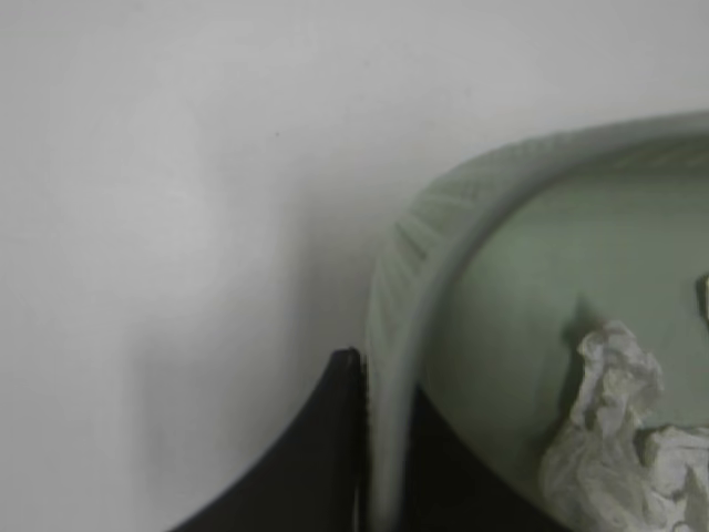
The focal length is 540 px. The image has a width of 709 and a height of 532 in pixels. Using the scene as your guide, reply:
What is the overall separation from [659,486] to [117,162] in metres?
0.191

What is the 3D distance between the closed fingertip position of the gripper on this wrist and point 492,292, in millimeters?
62

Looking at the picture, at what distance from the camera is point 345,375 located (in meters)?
0.104

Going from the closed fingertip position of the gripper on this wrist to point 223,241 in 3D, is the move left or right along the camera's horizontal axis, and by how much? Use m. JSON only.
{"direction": "left", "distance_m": 0.045}

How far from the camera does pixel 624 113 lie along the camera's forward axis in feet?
0.612

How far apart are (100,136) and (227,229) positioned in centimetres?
4.7

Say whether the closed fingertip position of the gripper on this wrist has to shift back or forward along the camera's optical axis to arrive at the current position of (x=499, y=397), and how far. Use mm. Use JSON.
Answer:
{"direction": "forward", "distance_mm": 46}

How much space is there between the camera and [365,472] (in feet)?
0.337

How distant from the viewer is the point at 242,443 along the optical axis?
181 mm

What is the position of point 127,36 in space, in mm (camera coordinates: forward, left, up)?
(166, 69, 65)

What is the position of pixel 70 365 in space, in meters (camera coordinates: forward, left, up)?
(0.173, 0.091, -0.036)

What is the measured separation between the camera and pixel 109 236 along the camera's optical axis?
17.1 centimetres

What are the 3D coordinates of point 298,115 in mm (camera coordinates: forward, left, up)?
(174, 19, 43)

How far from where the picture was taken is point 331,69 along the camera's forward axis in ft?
0.570

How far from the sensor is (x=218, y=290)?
0.176 meters

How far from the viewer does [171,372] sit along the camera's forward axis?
6.96 inches

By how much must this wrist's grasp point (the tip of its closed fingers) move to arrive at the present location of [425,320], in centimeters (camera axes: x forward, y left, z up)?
(4.3, -1.8, 1.1)

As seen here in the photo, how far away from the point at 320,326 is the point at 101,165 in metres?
0.085

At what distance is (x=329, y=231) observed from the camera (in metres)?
0.178

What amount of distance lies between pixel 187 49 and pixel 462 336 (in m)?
0.121

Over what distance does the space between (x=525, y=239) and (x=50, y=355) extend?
152mm

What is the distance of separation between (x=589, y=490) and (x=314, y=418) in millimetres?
114
